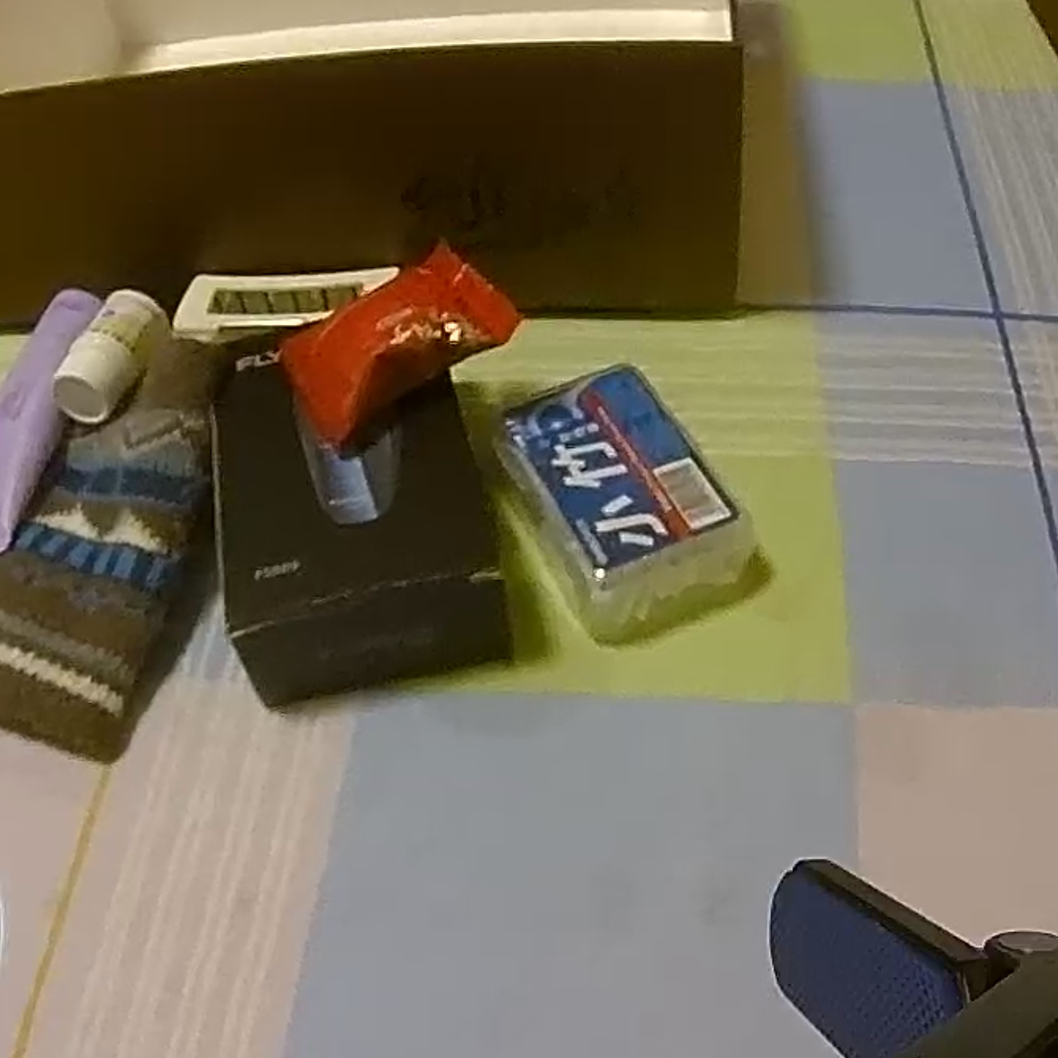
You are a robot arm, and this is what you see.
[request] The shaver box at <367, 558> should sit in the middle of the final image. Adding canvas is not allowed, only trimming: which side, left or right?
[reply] right
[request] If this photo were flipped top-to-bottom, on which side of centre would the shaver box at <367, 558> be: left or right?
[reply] left
